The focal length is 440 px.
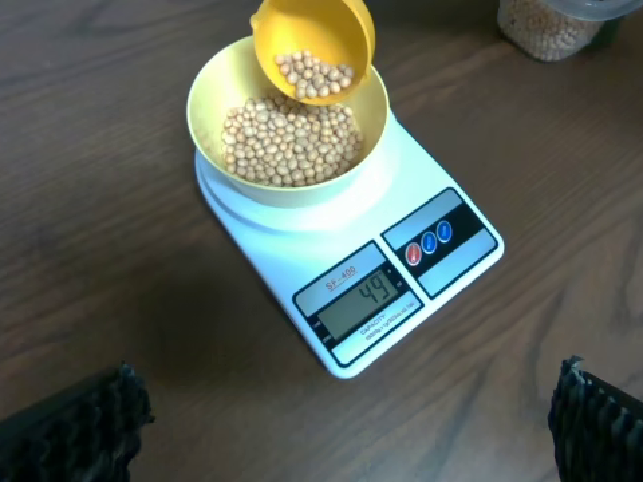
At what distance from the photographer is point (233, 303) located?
0.293 meters

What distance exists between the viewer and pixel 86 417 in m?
0.082

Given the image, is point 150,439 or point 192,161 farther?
point 192,161

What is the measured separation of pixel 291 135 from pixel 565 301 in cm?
22.4

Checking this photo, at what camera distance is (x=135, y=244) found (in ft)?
1.019

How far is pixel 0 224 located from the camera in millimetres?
315

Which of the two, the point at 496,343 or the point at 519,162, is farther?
the point at 519,162

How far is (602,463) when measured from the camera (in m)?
0.078

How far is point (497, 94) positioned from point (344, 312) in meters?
0.249

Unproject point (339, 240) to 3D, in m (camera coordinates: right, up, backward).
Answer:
(0.012, 0.000, -0.288)

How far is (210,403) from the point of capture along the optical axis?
26.7 centimetres

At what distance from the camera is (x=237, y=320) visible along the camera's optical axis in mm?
289

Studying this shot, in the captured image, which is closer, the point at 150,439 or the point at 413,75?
the point at 150,439

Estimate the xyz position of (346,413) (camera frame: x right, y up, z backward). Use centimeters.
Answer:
(1.6, -10.5, -26.5)

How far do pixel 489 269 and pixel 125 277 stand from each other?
252 mm

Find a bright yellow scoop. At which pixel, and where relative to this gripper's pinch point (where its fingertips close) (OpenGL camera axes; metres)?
(314, 39), offset (-0.010, 0.155, -0.167)

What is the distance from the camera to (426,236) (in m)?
0.294

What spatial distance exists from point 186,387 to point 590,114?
393mm
